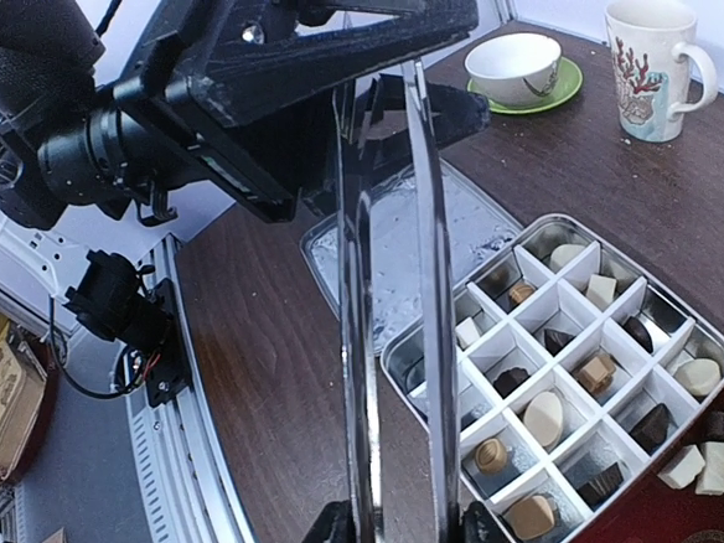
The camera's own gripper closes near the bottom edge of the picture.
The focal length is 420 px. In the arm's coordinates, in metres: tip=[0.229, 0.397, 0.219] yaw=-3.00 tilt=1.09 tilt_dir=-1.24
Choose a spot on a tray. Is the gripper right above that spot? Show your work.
Tray: pixel (595, 440)
Where the gripper would land: (405, 519)
Offset right in the image: about 0.067 m
Offset up in the image: about 0.057 m
Image right, in the arm's axes = (cos(yaw), sin(yaw)) = (cos(-3.00), sin(-3.00)) = (-0.990, -0.141)
Image up, in the arm's axes = (-sin(yaw), cos(yaw)) = (0.141, -0.990)
Move = offset right * image right + offset up * image up = 0.067 * (-0.990, -0.141) + 0.057 * (0.141, -0.990) = (-0.058, -0.066) m
Goal = tip + move = (0.229, 0.397) + (-0.058, -0.066) = (0.171, 0.331) m
Distance to move = sqrt((-0.058)^2 + (-0.066)^2) = 0.088 m
Lined up (within 0.02 m)? 0.088 >= 0.02, so no
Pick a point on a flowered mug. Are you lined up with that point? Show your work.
Flowered mug: pixel (650, 34)
Where the gripper would land: (405, 519)
Offset right in the image: about 0.214 m
Offset up in the image: about 0.330 m
Image right, in the arm's axes = (cos(yaw), sin(yaw)) = (cos(-3.00), sin(-3.00)) = (-0.990, -0.141)
Image up, in the arm's axes = (-sin(yaw), cos(yaw)) = (0.141, -0.990)
Move = offset right * image right + offset up * image up = 0.214 * (-0.990, -0.141) + 0.330 * (0.141, -0.990) = (-0.165, -0.357) m
Goal = tip + move = (0.229, 0.397) + (-0.165, -0.357) = (0.064, 0.040) m
Distance to move = sqrt((-0.165)^2 + (-0.357)^2) = 0.393 m
Lined up (within 0.02 m)? 0.393 >= 0.02, so no
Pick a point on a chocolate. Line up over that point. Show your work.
Chocolate: pixel (634, 327)
Where the gripper would land: (405, 519)
Offset right in the image: about 0.109 m
Offset up in the image: about 0.123 m
Image right, in the arm's axes = (cos(yaw), sin(yaw)) = (cos(-3.00), sin(-3.00)) = (-0.990, -0.141)
Image up, in the arm's axes = (-sin(yaw), cos(yaw)) = (0.141, -0.990)
Move = offset right * image right + offset up * image up = 0.109 * (-0.990, -0.141) + 0.123 * (0.141, -0.990) = (-0.091, -0.137) m
Goal = tip + move = (0.229, 0.397) + (-0.091, -0.137) = (0.138, 0.260) m
Distance to move = sqrt((-0.091)^2 + (-0.137)^2) = 0.164 m
Lined up before the move (within 0.02 m)? 0.164 >= 0.02, so no
